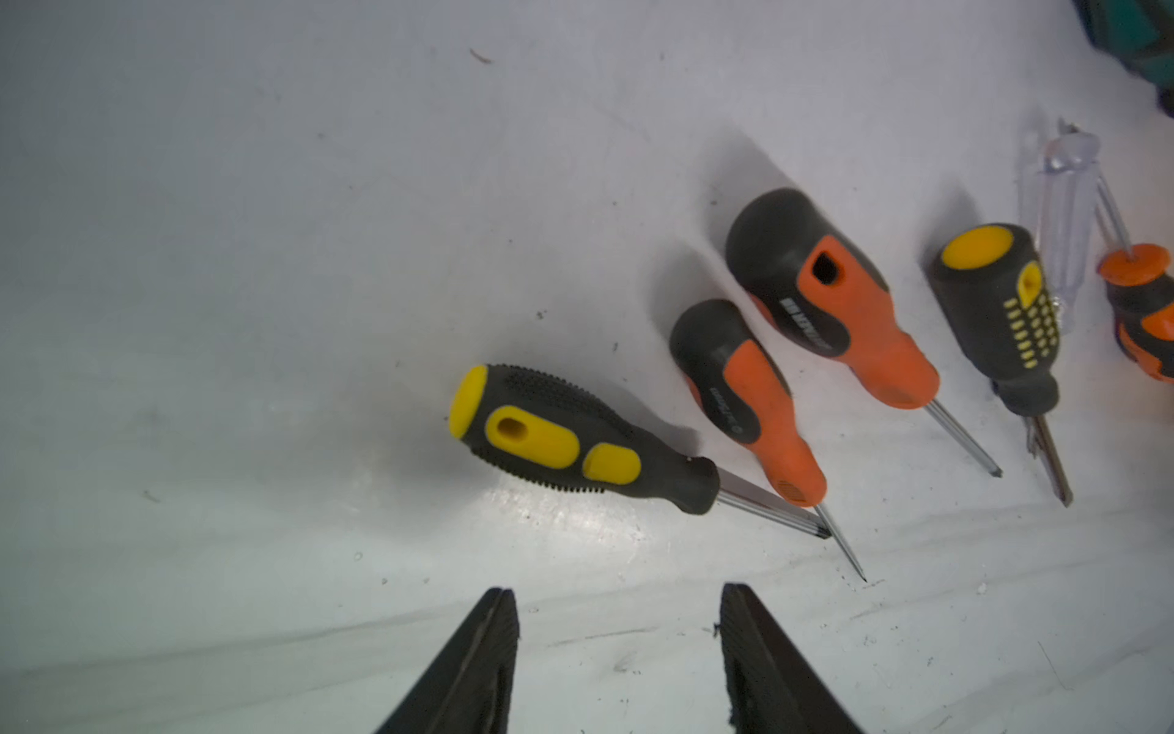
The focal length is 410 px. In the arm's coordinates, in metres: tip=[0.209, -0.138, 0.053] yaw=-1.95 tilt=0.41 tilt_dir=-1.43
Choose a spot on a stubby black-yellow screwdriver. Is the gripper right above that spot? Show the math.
Stubby black-yellow screwdriver: pixel (997, 304)
Going straight down, the gripper lands at: (561, 503)
Error right in the image ≈ 0.149 m
Error up in the image ≈ 0.055 m
Image right, in the arm's axes = (cos(yaw), sin(yaw)) = (cos(-1.95), sin(-1.95)) = (-0.370, -0.929)
Image up, in the arm's axes = (-sin(yaw), cos(yaw)) = (0.929, -0.370)
Move = error right × image right + error up × image up = 0.149 × (-0.370, -0.929) + 0.055 × (0.929, -0.370) = (-0.004, -0.159) m
New position = tip + move = (0.209, -0.138) + (-0.004, -0.159) = (0.205, -0.297) m
Length of the move = √((-0.004)² + (-0.159)²) = 0.159 m
Lined up (within 0.02 m)? 0.159 ≥ 0.02, so no
